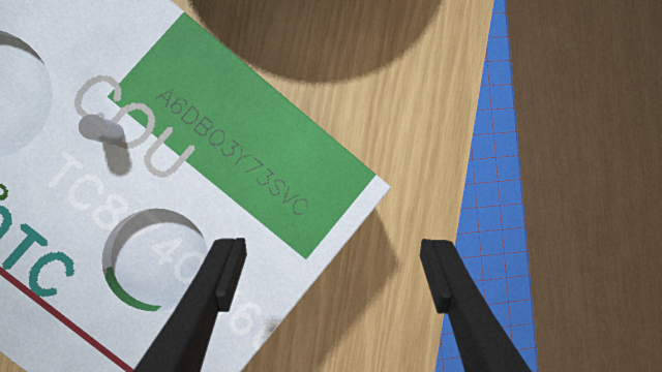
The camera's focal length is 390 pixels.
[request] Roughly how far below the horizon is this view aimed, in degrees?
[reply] 85 deg.
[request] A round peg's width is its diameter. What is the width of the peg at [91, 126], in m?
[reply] 0.007 m.
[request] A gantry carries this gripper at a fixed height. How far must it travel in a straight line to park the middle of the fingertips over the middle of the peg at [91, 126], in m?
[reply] 0.066 m.
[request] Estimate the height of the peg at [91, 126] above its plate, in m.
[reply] 0.011 m.
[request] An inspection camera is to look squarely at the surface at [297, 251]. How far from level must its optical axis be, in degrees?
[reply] 90 deg.
